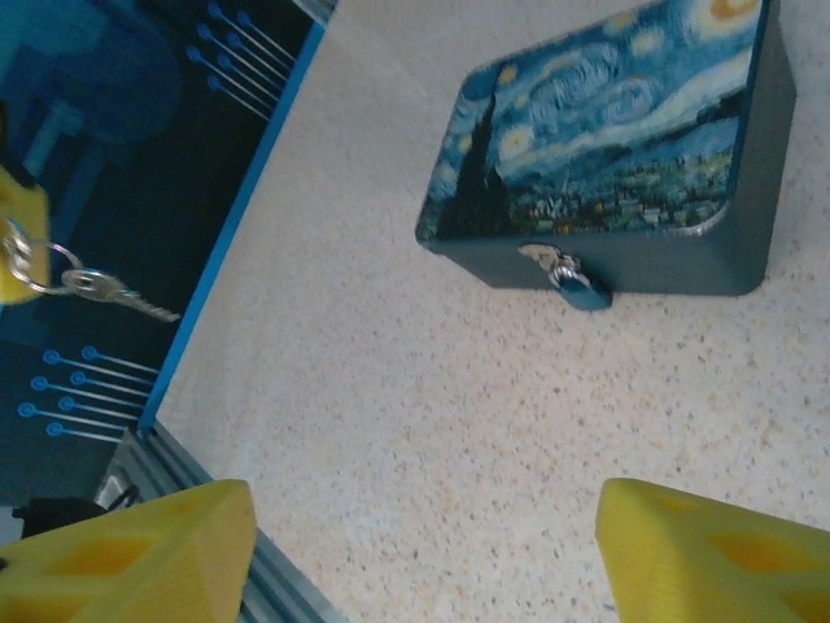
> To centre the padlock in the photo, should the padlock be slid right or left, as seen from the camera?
left
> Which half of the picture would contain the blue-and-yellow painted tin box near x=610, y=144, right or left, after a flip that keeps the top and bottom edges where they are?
left
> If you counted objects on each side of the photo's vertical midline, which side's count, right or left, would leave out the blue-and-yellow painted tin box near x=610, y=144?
left
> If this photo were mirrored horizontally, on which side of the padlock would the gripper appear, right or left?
right
